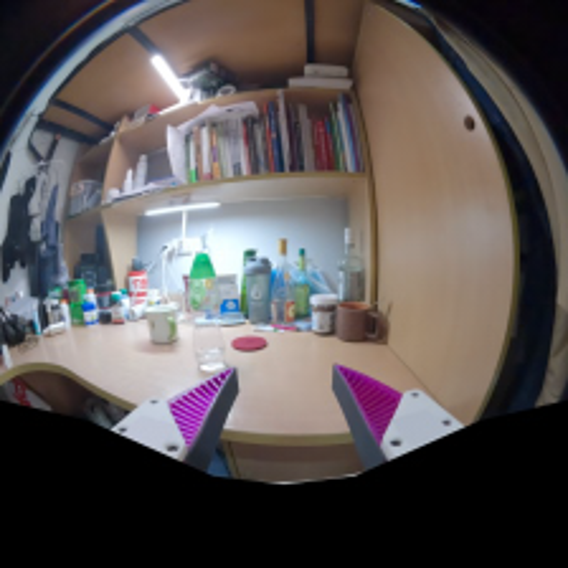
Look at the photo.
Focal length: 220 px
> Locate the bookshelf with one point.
<254, 140>
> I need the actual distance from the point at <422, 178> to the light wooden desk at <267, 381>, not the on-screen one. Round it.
Estimated: 0.46 m.
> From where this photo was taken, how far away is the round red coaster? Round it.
The camera is 0.54 m from the round red coaster.
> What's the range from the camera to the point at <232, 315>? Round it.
The camera is 0.74 m from the point at <232, 315>.
